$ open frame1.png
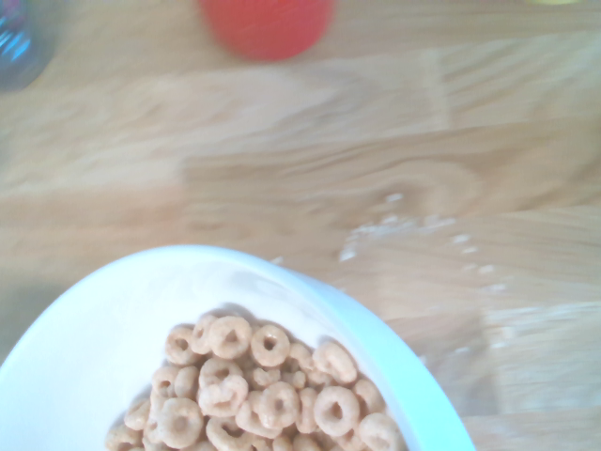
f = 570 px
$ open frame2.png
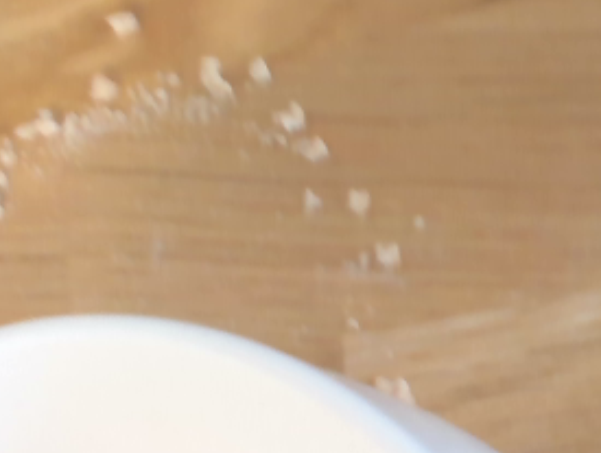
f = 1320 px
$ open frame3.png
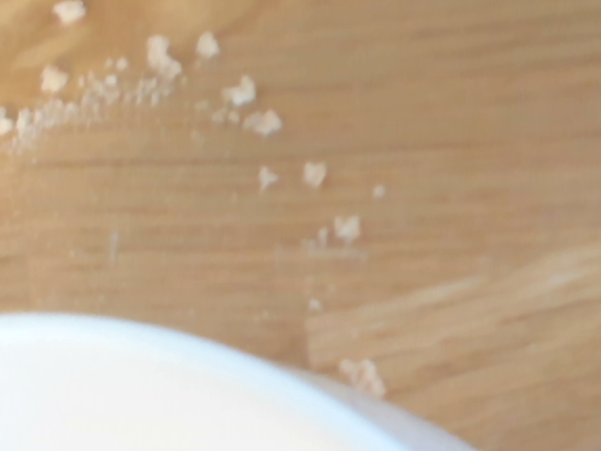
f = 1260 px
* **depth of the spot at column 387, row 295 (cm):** 18
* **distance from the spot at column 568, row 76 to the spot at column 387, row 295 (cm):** 4
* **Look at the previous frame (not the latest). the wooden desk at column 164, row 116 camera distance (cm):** 22
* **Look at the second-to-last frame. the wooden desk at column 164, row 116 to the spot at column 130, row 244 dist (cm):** 2
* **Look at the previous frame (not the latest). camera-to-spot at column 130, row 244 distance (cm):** 22
